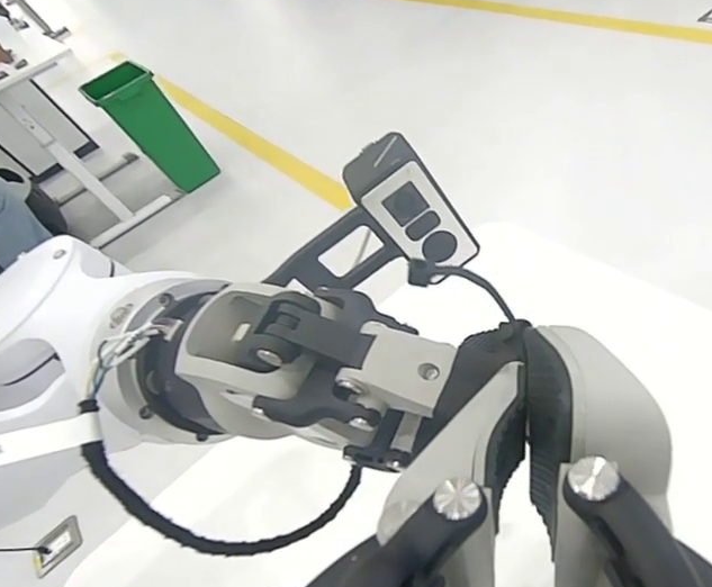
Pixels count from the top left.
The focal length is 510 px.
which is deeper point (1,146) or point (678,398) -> point (1,146)
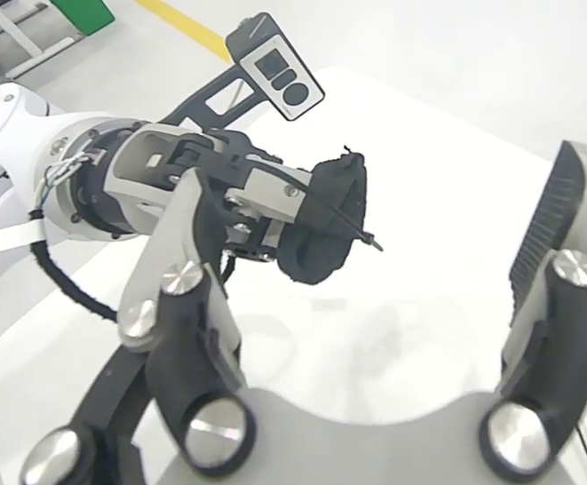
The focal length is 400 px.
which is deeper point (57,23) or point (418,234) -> point (57,23)
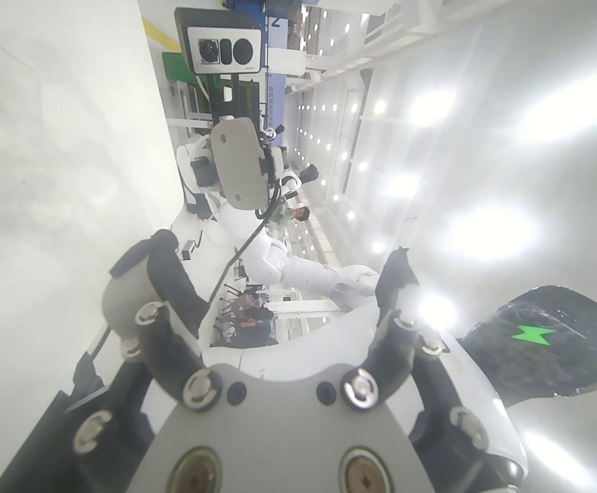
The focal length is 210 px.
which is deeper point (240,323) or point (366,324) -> point (240,323)
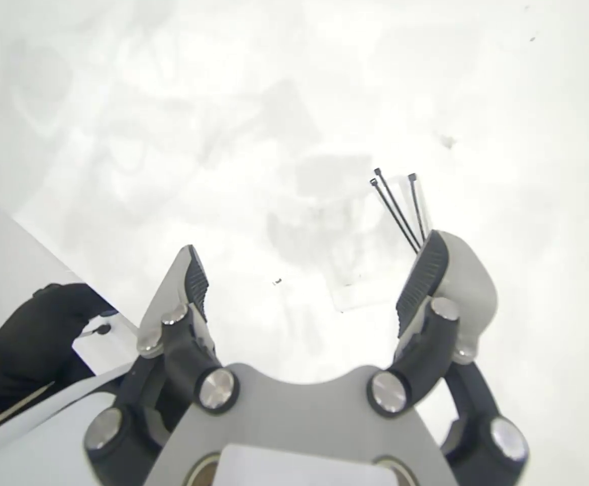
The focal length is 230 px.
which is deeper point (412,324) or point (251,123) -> point (251,123)
